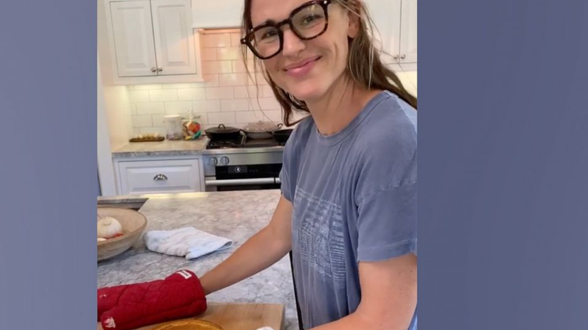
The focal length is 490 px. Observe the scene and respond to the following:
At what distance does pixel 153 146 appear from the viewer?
3207 millimetres

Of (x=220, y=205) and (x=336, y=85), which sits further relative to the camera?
(x=220, y=205)

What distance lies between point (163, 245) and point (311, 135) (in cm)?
59

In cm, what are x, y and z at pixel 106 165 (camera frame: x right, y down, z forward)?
(-121, 0, 310)

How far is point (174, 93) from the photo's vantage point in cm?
356

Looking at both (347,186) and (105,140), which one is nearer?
(347,186)

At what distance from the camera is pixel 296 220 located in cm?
90

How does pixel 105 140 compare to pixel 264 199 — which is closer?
pixel 264 199

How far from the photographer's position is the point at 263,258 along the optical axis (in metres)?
1.06

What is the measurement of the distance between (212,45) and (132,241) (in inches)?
97.8

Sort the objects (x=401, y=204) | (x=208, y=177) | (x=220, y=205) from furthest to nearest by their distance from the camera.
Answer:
(x=208, y=177), (x=220, y=205), (x=401, y=204)

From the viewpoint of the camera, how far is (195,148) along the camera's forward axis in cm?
306

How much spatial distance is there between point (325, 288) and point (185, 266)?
1.68 ft

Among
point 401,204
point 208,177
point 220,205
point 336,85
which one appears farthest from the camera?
point 208,177

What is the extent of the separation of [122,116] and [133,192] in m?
0.62

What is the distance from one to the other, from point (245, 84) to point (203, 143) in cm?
65

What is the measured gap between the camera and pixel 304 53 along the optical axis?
0.81 meters

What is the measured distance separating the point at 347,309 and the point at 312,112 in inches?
13.8

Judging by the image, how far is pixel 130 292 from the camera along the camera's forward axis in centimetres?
91

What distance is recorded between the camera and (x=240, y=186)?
305 centimetres

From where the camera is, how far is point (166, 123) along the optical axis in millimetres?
3500

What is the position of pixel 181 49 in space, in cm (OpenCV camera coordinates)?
(-75, -77, 329)

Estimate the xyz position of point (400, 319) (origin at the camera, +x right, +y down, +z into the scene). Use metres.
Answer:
(0.15, 0.21, 0.68)
